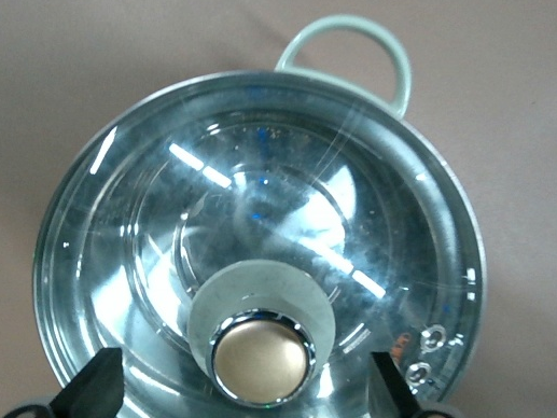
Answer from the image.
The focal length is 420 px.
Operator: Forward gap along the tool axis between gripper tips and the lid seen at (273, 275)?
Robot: 15 millimetres.
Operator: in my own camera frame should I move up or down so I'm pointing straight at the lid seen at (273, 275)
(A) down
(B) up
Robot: (B)
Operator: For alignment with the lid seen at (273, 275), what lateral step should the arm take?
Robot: Right 10 millimetres.
